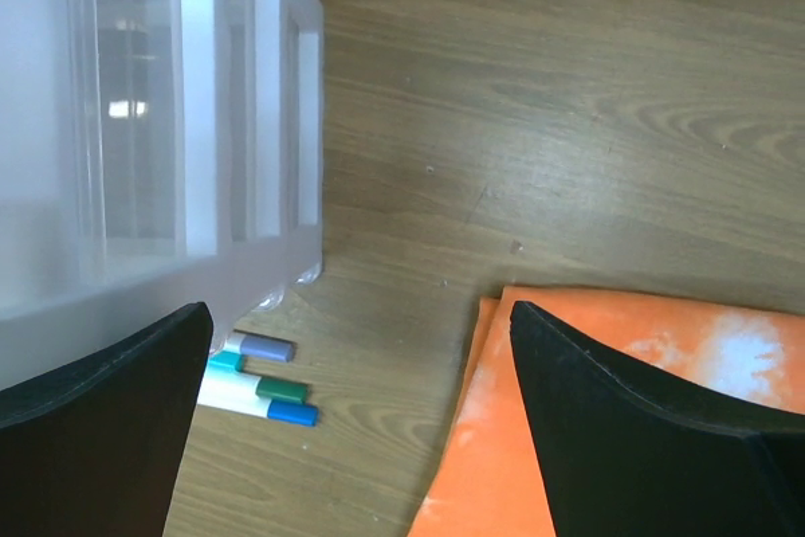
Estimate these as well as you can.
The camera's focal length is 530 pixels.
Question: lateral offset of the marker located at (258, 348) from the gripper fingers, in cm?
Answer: left: 6.8

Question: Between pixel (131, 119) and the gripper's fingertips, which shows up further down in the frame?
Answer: the gripper's fingertips

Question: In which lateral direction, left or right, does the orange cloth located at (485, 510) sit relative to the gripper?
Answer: right

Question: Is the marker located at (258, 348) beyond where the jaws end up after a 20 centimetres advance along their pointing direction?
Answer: no

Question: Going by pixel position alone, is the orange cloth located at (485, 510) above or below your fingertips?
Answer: below

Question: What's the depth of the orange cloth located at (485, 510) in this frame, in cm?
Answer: 30.3

